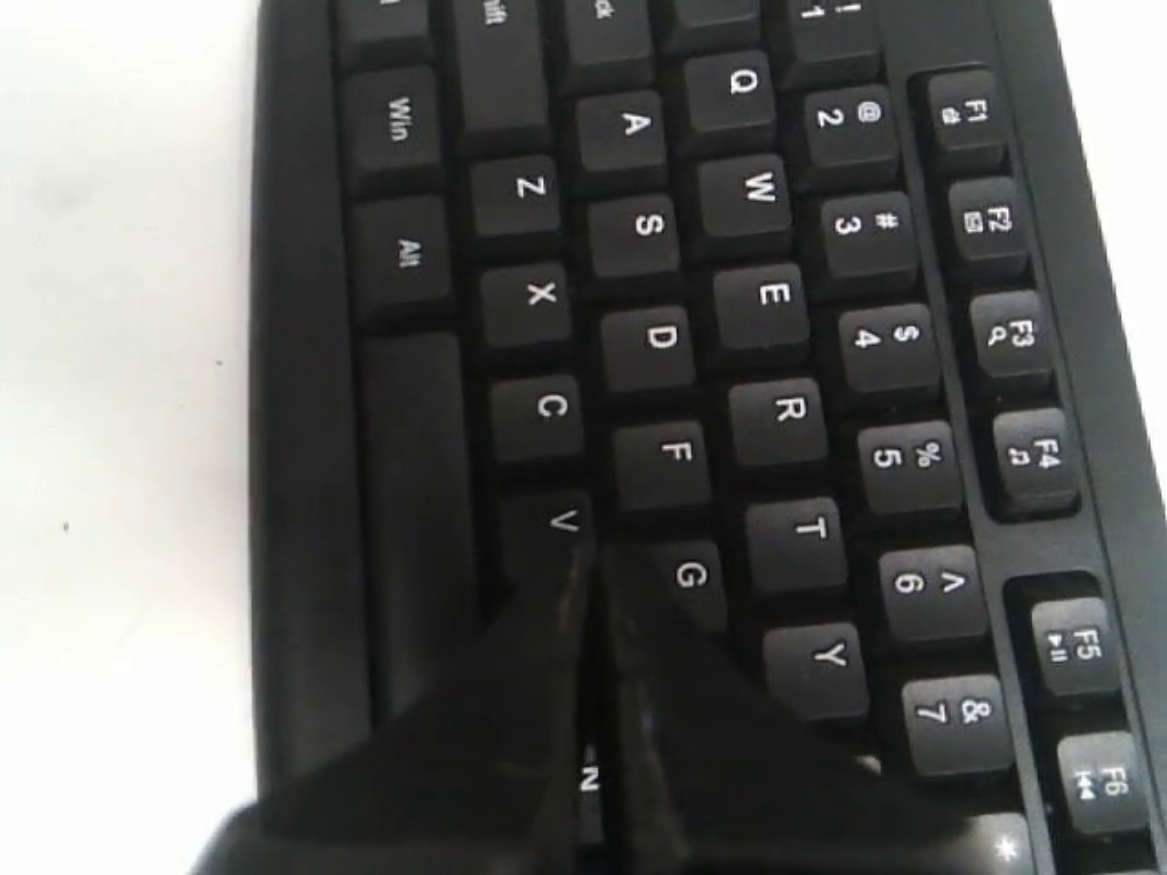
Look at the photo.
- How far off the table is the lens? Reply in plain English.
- The camera is 161 millimetres above the table.
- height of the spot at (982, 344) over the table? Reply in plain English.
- Measured up from the table, the spot at (982, 344) is at 20 millimetres.
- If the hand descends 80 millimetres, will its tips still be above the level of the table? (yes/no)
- No
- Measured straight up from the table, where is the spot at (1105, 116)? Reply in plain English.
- Measured up from the table, the spot at (1105, 116) is at 0 millimetres.
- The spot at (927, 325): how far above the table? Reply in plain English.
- The spot at (927, 325) is 19 millimetres above the table.
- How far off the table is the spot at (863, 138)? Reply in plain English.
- Measured up from the table, the spot at (863, 138) is at 19 millimetres.
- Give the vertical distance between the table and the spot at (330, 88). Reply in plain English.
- The spot at (330, 88) is 15 millimetres above the table.
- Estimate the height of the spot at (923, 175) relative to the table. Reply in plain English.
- The spot at (923, 175) is 16 millimetres above the table.
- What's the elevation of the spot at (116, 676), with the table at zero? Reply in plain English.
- Relative to the table, the height of the spot at (116, 676) is 0 millimetres.
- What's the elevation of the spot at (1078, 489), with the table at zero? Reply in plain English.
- The spot at (1078, 489) is 19 millimetres above the table.
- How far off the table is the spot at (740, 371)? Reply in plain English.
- The spot at (740, 371) is 17 millimetres above the table.
